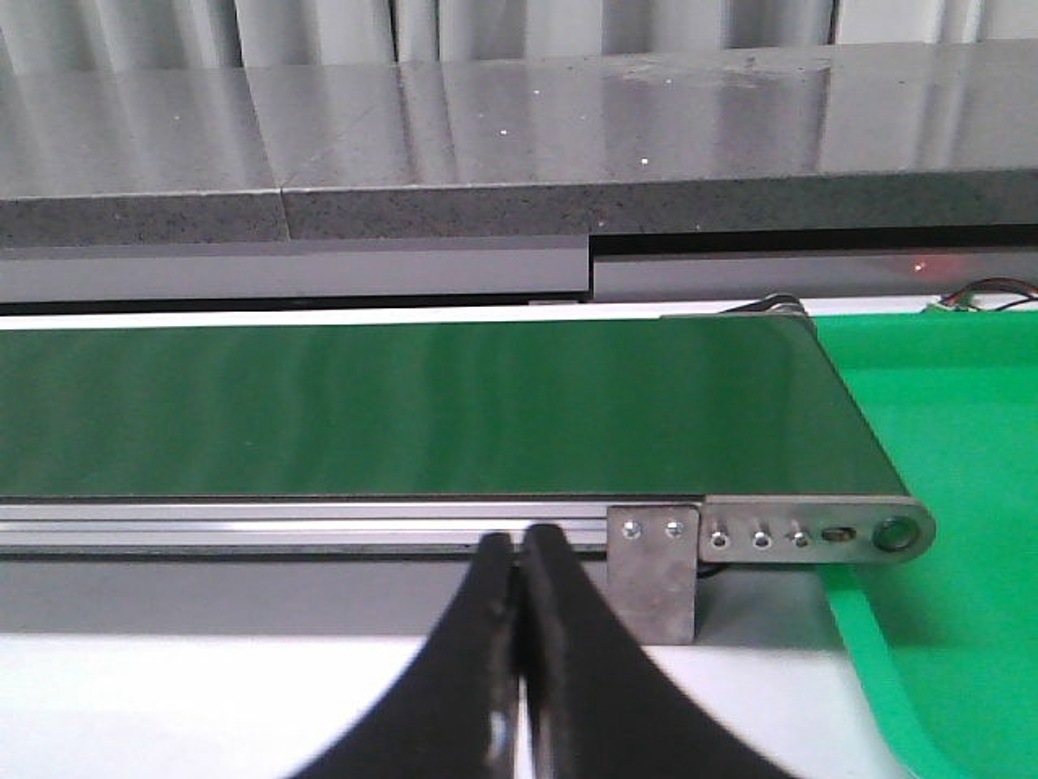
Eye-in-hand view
Suppose a camera move to centre the green tray at x=938, y=628 is too large. Which side of centre will the green tray at x=938, y=628 end up on, left or right? Answer: left
Which vertical line of a 3x3 composition grid lies farther from the green tray at x=938, y=628: right or left? Answer: left
